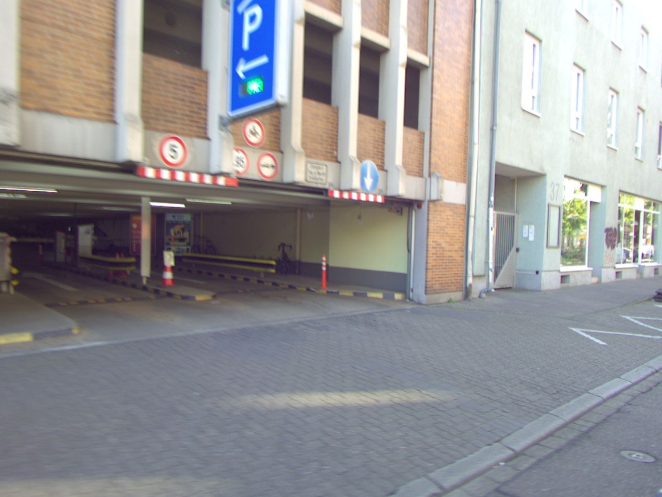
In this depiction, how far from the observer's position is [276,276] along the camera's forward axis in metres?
12.8

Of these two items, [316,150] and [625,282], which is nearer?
[316,150]

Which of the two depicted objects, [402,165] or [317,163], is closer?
[317,163]

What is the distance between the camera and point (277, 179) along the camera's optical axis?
25.4 feet

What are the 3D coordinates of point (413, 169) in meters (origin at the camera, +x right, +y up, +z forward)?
(1.68, 1.56, 10.04)

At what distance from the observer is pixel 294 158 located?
24.1 feet

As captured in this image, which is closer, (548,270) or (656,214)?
(548,270)

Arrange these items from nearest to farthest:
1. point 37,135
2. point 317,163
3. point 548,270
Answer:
point 37,135 → point 317,163 → point 548,270

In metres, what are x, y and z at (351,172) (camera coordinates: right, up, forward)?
(0.34, 1.26, 8.28)

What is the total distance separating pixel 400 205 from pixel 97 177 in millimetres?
6613

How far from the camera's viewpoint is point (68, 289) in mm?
9690

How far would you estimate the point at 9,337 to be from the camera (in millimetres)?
5290

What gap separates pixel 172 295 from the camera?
9.33 m

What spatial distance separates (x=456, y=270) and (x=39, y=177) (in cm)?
878

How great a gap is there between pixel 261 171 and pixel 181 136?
1382 mm

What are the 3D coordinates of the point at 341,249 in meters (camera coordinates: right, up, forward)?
(0.26, -0.02, 12.80)

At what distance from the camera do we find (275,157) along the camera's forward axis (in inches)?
290

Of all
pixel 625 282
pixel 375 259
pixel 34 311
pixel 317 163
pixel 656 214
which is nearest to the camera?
pixel 34 311

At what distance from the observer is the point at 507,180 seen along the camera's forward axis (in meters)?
14.8

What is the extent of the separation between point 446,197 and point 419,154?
44.7 inches

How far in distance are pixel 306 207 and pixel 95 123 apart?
9.91 meters

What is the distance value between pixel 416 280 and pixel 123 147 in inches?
269

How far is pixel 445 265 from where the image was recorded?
10690mm
